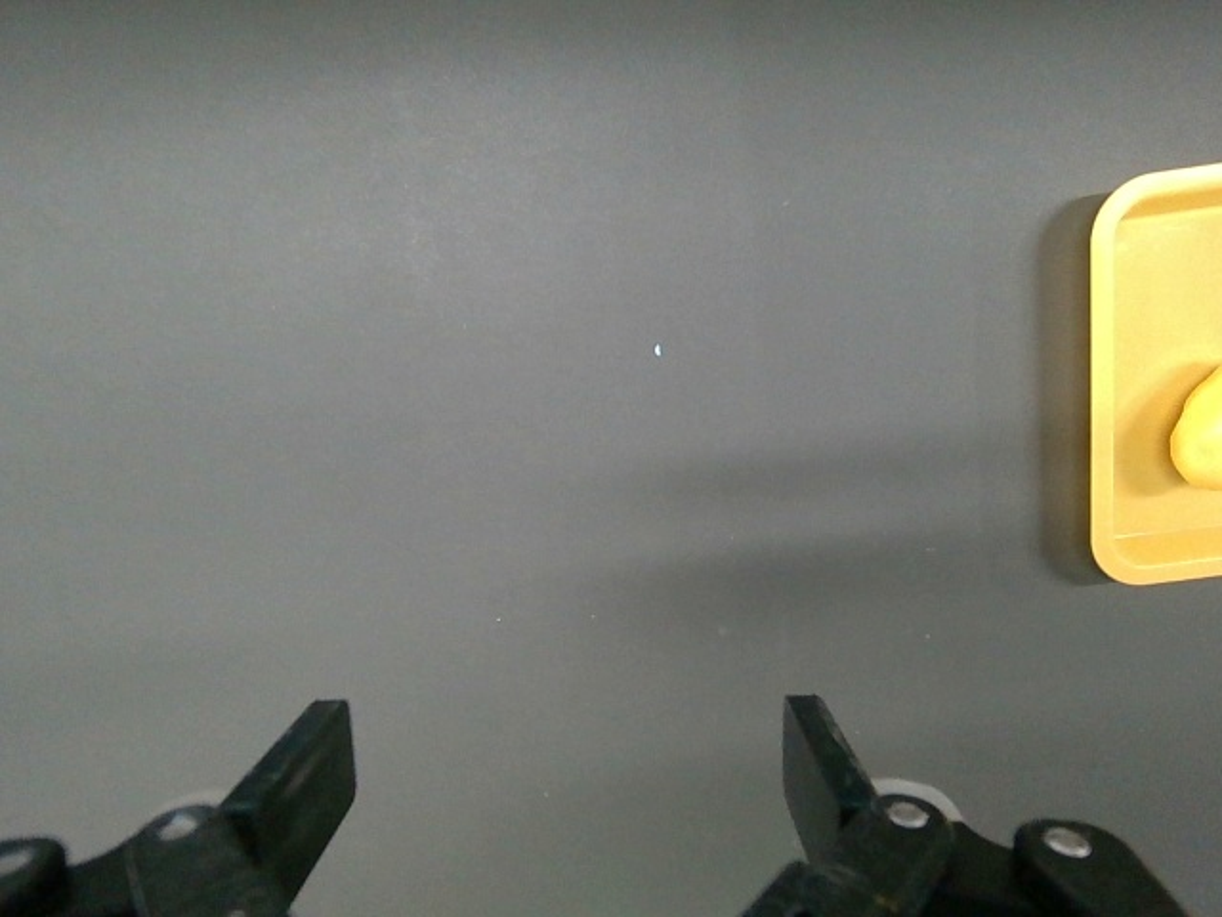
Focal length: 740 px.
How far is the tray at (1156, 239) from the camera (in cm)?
47.3
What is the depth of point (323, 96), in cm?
45.2
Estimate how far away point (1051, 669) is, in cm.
52.9
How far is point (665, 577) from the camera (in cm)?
51.4
